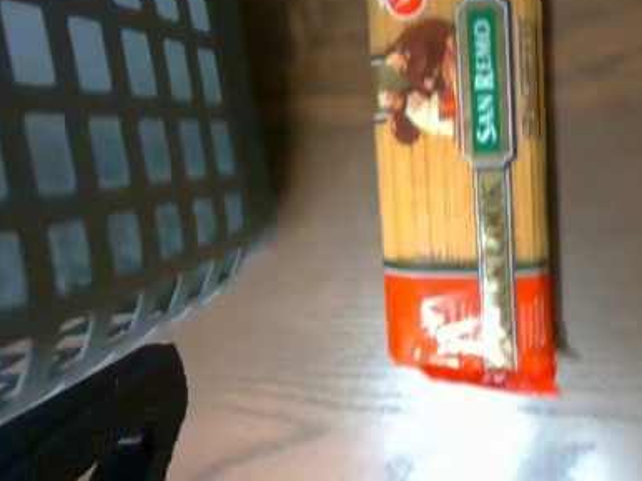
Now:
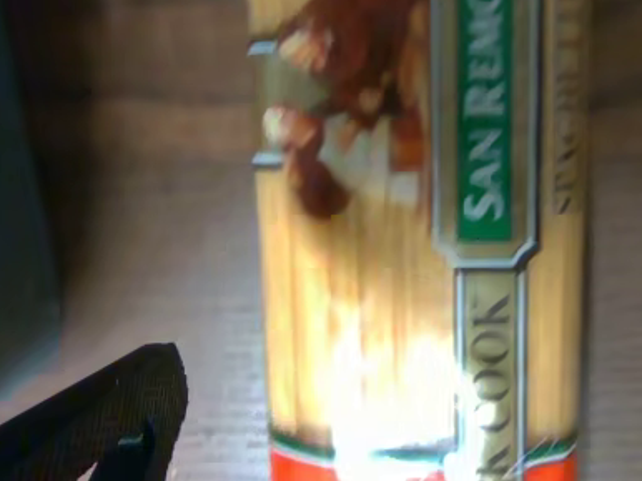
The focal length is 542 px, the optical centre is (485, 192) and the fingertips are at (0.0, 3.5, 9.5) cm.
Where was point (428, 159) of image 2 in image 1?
[457, 111]
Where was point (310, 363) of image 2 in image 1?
[403, 222]
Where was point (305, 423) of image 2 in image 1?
[400, 254]
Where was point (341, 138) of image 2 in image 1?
[415, 104]
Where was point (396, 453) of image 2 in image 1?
[446, 267]
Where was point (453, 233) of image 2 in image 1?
[471, 150]
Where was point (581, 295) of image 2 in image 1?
[545, 184]
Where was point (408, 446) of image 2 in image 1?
[452, 263]
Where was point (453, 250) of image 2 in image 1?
[471, 159]
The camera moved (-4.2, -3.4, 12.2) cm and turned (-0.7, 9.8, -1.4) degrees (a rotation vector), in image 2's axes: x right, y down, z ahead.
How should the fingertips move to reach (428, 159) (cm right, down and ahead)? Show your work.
Match in image 1: (457, 111)
Lens distortion: small
Corrected for the turn = (457, 111) rotated by (0.7, -9.8, 1.4) degrees = (364, 100)
Shift in x = 364 - 428 = -64 px
Pixels from centre = 364 - 485 = -121 px
Depth = (focal length × move right - pixels from centre × move ahead) / shift = (542 × (-4.2) - (-121) × 12.2) / (-64) = (-2276.4 - (-1476.2)) / (-64) = -800.2 / (-64) = 12.5 cm
Right of the camera = (x - centre x) × depth / focal length = (428 - 485) × 12.5 / 542 = -1.3 cm
Down from the camera = (y - centre y) × depth / focal length = (159 - 192) × 12.5 / 542 = -0.8 cm
From the fingertips = (right, down, depth) - fingertips = (-1.3, -0.8, 12.5) - (0.0, 3.5, 9.5) = (-1.3, -4.3, 3.0) cm
Would the fingertips close on that exact spot? no
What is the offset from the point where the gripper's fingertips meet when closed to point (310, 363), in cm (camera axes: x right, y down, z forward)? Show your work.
Match in image 1: (403, 222)
Lens distortion: small
Corrected for the turn = (403, 222) rotated by (0.7, -9.8, 1.4) degrees = (304, 213)
Shift in y = 213 - 363 = -150 px
Pixels from centre = 213 - 192 = 21 px
Depth = (focal length × move down - pixels from centre × move ahead) / shift = (542 × (-3.4) - 21 × 12.2) / (-150) = (-1842.8 - 256.2) / (-150) = -2099 / (-150) = 14.0 cm
Right of the camera = (x - centre x) × depth / focal length = (310 - 485) × 14.0 / 542 = -4.5 cm
Down from the camera = (y - centre y) × depth / focal length = (363 - 192) × 14.0 / 542 = 4.4 cm
From the fingertips = (right, down, depth) - fingertips = (-4.5, 4.4, 14.0) - (0.0, 3.5, 9.5) = (-4.5, 0.9, 4.5) cm
Would the fingertips close on that exact spot? no
